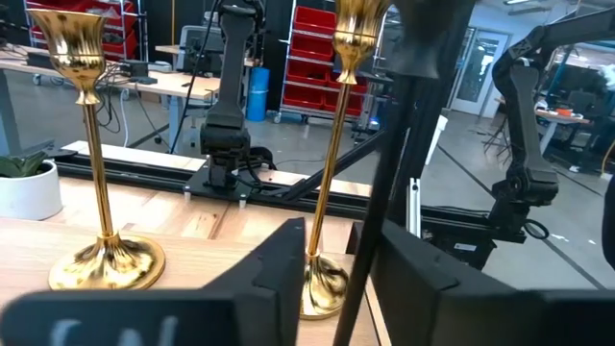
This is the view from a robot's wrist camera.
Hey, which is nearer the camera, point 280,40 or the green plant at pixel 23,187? The green plant at pixel 23,187
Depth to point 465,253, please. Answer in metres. 0.65 m
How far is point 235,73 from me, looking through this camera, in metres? 0.61 m
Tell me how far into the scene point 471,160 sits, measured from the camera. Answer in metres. 4.34 m
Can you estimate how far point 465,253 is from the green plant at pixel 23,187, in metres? 0.78 m
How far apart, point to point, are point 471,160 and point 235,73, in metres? 4.44 m
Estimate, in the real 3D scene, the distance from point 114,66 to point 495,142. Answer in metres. 5.17 m
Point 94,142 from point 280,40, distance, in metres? 4.38 m
